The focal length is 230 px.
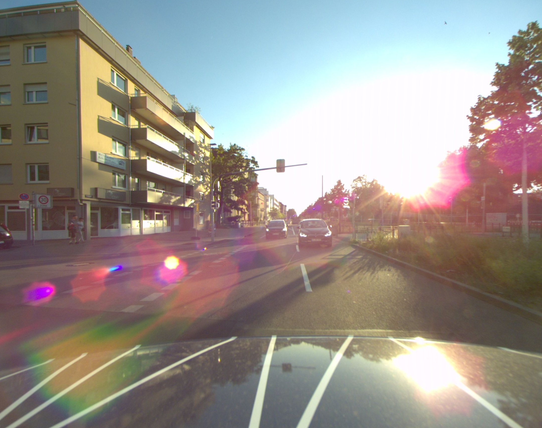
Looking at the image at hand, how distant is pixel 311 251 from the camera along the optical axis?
458 inches

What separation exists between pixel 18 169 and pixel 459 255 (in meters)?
25.4

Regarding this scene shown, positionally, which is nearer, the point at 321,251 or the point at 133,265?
the point at 133,265

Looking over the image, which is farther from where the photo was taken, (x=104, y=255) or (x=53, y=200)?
(x=53, y=200)

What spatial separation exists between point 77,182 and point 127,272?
12304 millimetres

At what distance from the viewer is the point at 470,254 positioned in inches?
257

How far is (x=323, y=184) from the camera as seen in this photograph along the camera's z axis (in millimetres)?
42895

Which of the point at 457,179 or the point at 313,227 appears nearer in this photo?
the point at 313,227

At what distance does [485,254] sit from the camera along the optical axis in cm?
629

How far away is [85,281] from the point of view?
6370 millimetres

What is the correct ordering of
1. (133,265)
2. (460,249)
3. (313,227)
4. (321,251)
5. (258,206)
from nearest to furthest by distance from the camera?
(460,249)
(133,265)
(321,251)
(313,227)
(258,206)

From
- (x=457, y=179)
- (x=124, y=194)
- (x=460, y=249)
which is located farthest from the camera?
(x=457, y=179)

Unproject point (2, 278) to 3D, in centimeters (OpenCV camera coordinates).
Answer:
(-809, 195, 691)

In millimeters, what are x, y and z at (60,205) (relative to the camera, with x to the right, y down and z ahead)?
(-15529, -570, 17015)

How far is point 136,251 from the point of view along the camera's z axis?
12799mm

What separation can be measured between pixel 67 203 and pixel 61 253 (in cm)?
578

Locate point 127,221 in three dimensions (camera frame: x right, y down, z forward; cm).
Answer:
(-1251, 72, 2000)

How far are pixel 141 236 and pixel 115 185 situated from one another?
4.81 m

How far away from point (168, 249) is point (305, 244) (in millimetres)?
8188

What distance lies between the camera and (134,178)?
68.2ft

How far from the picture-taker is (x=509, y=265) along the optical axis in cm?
457

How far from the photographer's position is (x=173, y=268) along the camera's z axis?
7889 mm

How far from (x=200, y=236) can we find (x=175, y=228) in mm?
7719
